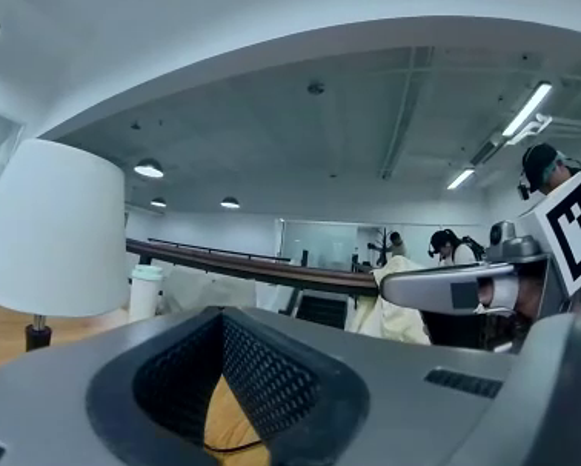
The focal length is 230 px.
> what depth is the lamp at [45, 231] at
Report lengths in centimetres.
Looks like 13.1 centimeters.
